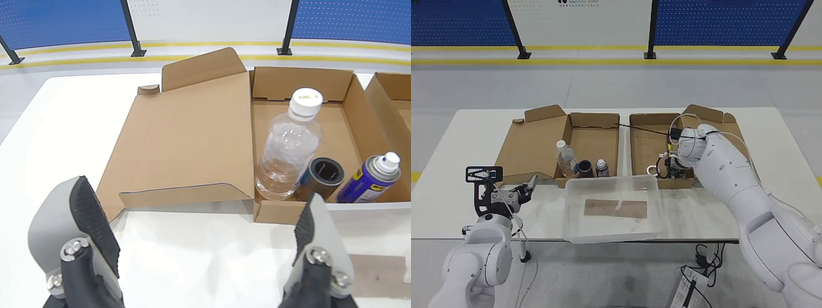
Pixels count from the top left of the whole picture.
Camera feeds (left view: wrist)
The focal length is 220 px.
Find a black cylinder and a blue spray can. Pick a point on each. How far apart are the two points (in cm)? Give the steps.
Black cylinder: at (325, 173), depth ~ 32.2 cm
Blue spray can: at (369, 180), depth ~ 28.3 cm
Offset across the image ~ 4.1 cm
Depth offset = 32.2 - 28.3 = 3.9 cm
Total distance = sqrt(offset across the image**2 + depth offset**2) = sqrt(4.1**2 + 3.9**2) = 5.7 cm
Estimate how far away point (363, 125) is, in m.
0.403
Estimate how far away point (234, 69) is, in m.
0.457
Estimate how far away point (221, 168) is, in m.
0.338
